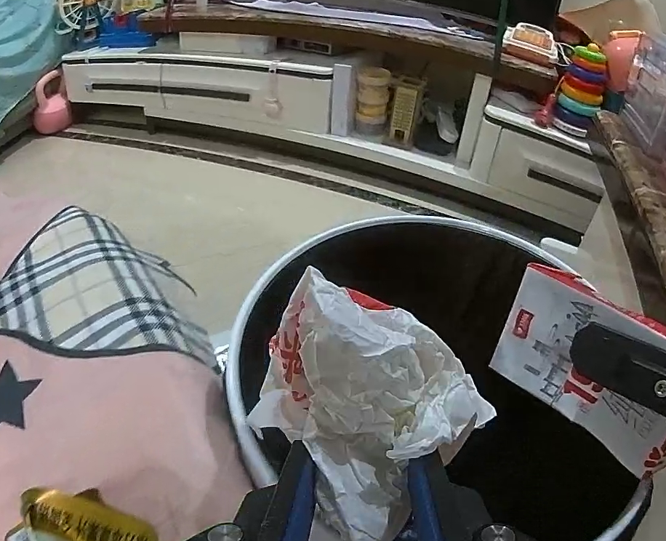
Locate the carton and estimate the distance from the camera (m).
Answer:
[531, 341], 0.160 m

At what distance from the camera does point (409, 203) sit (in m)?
1.188

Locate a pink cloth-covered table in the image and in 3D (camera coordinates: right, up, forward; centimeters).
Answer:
(75, 429), at (-11.7, -6.6, 16.9)

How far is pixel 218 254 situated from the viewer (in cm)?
101.8

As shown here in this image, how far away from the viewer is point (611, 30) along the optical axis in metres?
0.877

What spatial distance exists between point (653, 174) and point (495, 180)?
585 millimetres

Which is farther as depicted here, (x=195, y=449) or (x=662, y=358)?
(x=195, y=449)

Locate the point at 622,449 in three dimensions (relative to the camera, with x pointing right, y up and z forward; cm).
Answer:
(9.9, -5.8, 12.2)

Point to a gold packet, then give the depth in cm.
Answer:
[90,527], 11.1 cm

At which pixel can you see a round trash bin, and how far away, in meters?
(265,298), 0.203 meters

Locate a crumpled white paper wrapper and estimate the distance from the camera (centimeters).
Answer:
(374, 385), 10.1 centimeters

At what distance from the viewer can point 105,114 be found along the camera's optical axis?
1.501 metres

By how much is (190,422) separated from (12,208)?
290mm

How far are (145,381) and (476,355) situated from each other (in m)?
0.204

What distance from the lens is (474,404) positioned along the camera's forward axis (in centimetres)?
11.0

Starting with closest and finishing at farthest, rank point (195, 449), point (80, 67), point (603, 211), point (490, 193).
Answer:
1. point (195, 449)
2. point (603, 211)
3. point (490, 193)
4. point (80, 67)

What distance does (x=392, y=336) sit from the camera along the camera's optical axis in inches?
4.14

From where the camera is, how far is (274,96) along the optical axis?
3.954 feet

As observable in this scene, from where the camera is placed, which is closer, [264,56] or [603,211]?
[603,211]

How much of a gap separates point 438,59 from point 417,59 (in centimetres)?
15.9

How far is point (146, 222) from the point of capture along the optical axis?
1103mm

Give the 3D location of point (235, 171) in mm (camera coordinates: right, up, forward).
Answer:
(-285, 295, 1285)
